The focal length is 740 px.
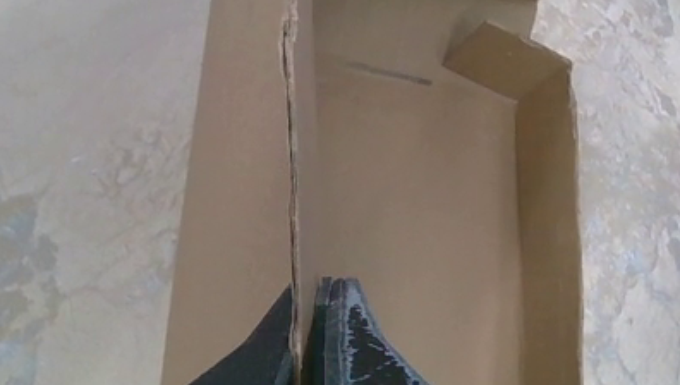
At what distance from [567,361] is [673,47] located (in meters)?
0.292

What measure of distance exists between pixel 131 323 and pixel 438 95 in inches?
8.60

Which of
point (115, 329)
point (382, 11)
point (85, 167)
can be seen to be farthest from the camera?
point (382, 11)

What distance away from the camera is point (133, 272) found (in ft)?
1.308

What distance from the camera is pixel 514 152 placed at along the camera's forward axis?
0.447m

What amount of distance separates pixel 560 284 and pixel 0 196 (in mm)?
305

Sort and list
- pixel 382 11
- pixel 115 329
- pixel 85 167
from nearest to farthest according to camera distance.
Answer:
pixel 115 329 < pixel 85 167 < pixel 382 11

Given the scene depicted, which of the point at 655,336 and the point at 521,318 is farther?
the point at 655,336

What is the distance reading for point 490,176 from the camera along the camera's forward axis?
0.438m

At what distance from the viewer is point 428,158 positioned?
0.432 m

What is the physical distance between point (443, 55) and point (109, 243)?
8.83 inches

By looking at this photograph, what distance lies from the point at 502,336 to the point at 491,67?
15.9 centimetres

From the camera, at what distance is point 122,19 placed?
1.497 ft

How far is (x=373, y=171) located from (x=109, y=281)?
15.5cm

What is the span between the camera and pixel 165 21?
463 mm

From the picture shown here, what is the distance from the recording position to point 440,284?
0.408 meters

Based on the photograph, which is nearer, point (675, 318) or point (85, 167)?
point (85, 167)

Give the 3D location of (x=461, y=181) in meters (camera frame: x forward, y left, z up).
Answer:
(0.433, -0.071, 0.007)

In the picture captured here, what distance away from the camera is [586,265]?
460 millimetres

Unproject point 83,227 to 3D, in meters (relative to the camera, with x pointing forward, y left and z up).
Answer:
(0.402, 0.138, -0.019)

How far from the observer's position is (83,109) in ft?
1.406

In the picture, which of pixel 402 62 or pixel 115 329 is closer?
pixel 115 329

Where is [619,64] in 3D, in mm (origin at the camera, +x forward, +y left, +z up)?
(530, -205, 94)
